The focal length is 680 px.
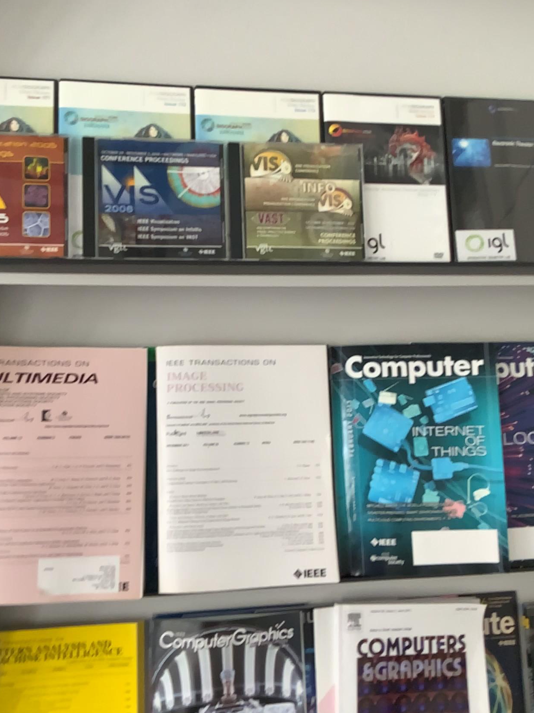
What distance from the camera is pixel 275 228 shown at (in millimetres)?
691

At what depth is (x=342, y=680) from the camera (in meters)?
0.93

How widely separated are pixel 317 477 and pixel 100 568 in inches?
10.3

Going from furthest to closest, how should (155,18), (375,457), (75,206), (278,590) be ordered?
(278,590) → (375,457) → (155,18) → (75,206)

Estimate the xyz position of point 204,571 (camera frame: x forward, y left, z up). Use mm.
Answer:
(775, 70, -240)

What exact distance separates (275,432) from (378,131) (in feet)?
1.17

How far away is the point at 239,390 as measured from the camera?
0.81 m

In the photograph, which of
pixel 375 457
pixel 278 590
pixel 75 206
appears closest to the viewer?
pixel 75 206

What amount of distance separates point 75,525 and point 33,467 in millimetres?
79

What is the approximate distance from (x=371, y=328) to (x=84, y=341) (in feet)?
1.17

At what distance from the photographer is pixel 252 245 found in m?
0.69

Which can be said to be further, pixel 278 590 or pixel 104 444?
pixel 278 590

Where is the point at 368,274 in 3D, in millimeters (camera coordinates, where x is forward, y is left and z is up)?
(740, -110, 89)

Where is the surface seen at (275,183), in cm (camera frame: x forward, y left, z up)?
(70, -1, 18)

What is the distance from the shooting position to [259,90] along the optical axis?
72 centimetres

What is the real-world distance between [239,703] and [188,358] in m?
0.47

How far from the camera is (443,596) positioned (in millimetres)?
976

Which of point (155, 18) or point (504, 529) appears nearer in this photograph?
point (155, 18)

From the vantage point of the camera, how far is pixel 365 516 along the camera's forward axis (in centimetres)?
82

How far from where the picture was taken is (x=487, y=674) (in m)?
0.97

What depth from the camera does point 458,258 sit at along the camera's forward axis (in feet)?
2.40

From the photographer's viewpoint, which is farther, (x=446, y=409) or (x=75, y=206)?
(x=446, y=409)

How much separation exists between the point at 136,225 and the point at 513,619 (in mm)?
767
